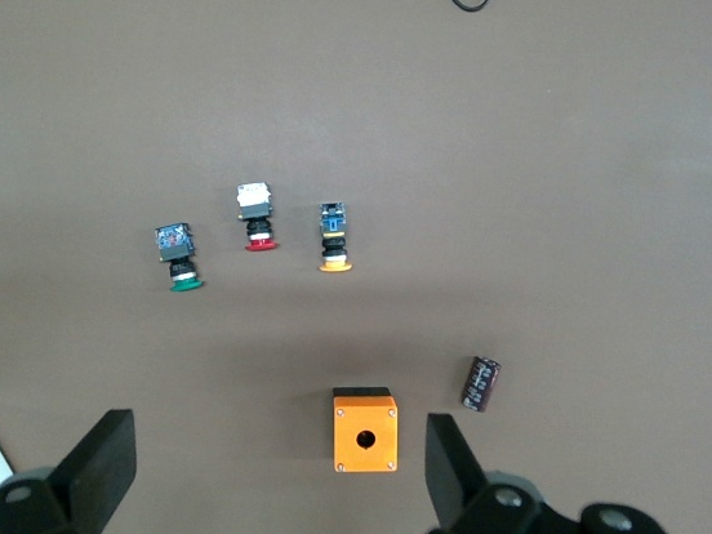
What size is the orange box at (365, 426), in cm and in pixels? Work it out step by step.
Actual size ≈ 9.6 cm
Endpoints: (365, 387), (365, 471)
Apparent size = 471 - 387 = 84 px
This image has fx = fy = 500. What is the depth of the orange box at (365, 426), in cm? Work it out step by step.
Distance = focal length × actual size / apparent size = 500 × 9.6 / 84 = 57.1 cm
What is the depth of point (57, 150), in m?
0.603
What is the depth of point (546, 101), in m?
0.603
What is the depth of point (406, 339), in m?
0.626
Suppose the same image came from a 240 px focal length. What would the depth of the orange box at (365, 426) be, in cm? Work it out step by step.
Distance = focal length × actual size / apparent size = 240 × 9.6 / 84 = 27.4 cm
